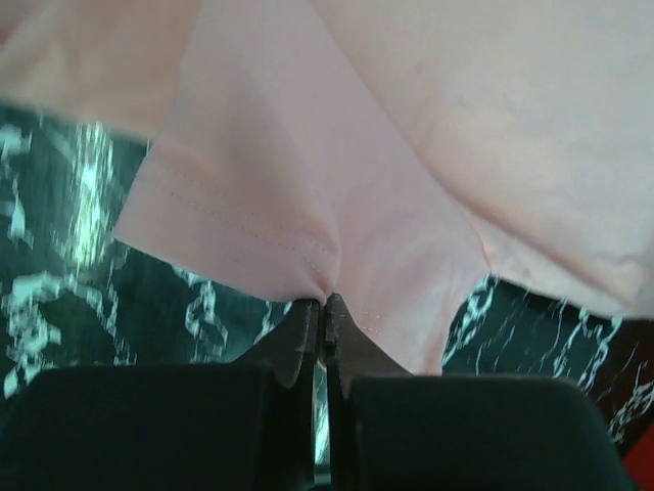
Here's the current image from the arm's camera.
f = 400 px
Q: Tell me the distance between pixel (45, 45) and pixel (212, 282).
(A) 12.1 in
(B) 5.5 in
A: (B) 5.5 in
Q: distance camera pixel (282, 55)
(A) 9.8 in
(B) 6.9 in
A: (B) 6.9 in
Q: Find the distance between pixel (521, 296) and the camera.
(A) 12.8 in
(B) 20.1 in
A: (A) 12.8 in
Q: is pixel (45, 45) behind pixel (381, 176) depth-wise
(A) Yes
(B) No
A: (B) No
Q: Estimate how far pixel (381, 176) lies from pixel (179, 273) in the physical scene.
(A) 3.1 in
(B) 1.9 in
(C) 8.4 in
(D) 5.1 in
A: (D) 5.1 in
